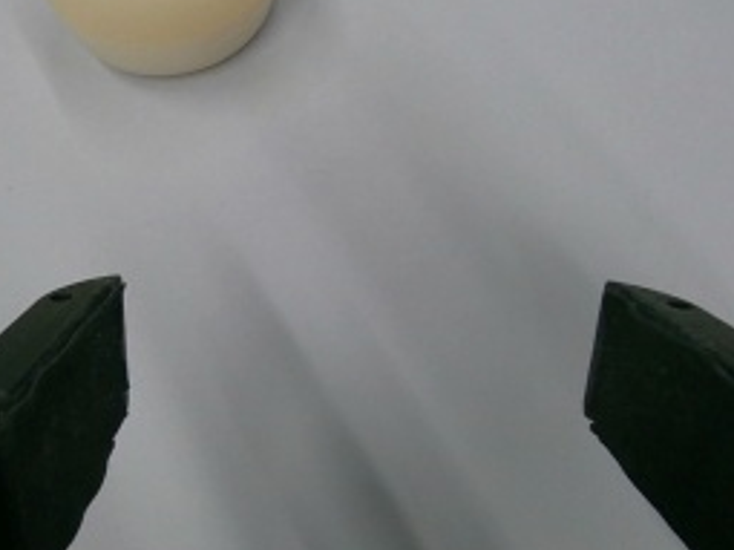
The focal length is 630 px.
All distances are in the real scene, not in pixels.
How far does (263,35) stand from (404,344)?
0.097 metres

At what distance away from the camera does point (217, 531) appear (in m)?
0.137

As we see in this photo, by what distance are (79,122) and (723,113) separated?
0.173 meters

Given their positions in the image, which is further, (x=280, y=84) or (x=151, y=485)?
(x=280, y=84)

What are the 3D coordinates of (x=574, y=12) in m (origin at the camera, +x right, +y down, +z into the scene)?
(0.058, -0.074, 0.183)

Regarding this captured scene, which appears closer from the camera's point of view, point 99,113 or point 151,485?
point 151,485

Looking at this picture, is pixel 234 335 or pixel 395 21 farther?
pixel 395 21

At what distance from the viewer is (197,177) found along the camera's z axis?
0.163 meters

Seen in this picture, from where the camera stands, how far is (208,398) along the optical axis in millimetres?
145

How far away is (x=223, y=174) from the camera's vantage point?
163mm

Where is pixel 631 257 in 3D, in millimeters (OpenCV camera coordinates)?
(64, -4, 161)

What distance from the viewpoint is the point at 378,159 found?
6.54 inches

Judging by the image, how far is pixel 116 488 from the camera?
0.455ft

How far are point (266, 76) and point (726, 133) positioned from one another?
122 mm

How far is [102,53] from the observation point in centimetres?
15.8

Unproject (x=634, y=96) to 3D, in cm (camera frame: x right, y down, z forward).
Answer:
(7.1, -4.8, 17.5)

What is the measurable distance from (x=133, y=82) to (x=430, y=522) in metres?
0.139

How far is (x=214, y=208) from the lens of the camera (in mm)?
160

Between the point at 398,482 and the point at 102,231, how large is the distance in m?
0.096

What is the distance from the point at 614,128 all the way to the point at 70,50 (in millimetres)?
154

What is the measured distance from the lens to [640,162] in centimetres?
16.9
